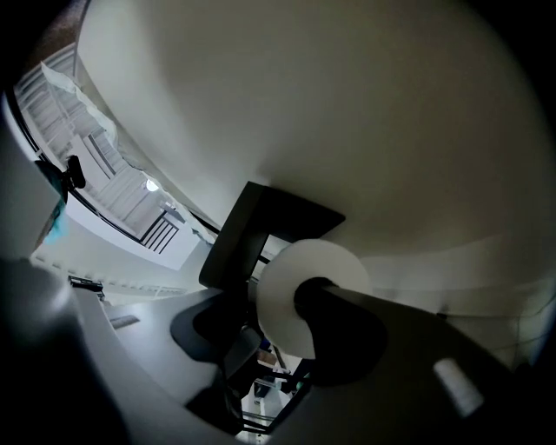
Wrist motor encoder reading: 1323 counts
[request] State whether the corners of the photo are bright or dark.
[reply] The corners of the photo are dark.
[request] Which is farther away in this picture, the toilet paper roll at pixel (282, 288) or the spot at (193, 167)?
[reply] the spot at (193, 167)
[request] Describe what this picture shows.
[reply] A wide-angle wrist view shows dark gripper parts around a round white object that looks like a roll, with a large pale surface behind and a bright white area at the upper left.
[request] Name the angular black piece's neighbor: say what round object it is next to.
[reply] The angular black piece is next to a round white object that looks like a roll.
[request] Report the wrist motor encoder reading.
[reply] The wrist motor encoder reads 1323 counts.
